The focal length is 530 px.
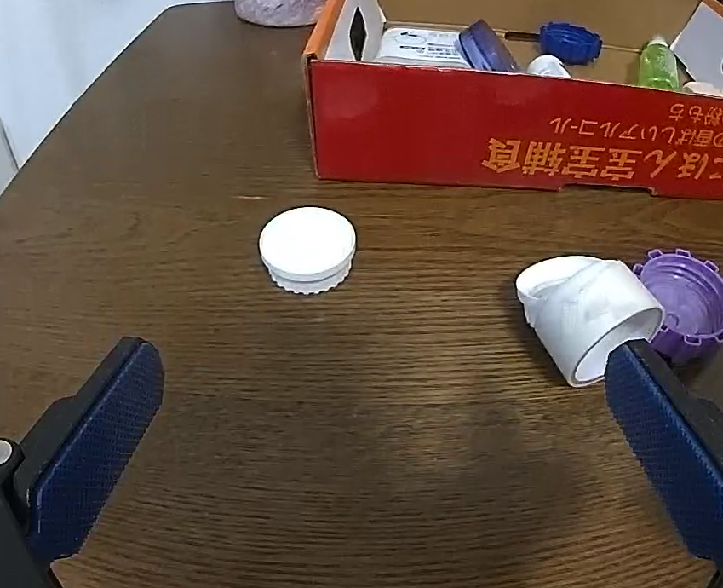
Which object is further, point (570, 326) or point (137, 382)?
point (570, 326)

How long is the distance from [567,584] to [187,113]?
0.33 meters

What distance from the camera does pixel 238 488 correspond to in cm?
16.6

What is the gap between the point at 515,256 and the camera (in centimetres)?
23.6

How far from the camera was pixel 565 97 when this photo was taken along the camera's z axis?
0.22 metres

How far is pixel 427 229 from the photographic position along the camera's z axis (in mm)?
248

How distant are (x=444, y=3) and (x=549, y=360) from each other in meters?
0.33

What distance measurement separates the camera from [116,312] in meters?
0.21

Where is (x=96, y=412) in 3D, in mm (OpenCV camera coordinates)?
(-47, 23, 84)

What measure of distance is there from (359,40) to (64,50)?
18.42 inches

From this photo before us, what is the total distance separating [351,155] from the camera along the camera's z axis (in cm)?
25.6

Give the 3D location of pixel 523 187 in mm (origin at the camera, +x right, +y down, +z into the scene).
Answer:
(85, -54, 262)

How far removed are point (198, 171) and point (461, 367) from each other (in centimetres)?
18.0

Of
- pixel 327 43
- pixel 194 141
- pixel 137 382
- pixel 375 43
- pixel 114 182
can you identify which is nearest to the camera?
pixel 137 382

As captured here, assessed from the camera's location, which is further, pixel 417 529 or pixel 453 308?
pixel 453 308

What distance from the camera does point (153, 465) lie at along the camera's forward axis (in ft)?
0.56

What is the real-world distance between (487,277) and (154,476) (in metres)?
0.16

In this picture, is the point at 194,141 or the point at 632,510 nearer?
the point at 632,510

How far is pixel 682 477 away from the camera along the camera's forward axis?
73 millimetres

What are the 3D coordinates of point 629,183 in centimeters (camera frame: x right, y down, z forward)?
(14.6, -5.5, 25.4)

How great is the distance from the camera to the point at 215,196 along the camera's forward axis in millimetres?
264

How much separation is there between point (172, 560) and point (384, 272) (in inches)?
5.78

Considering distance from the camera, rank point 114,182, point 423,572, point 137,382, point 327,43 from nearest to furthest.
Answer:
point 137,382 < point 423,572 < point 327,43 < point 114,182
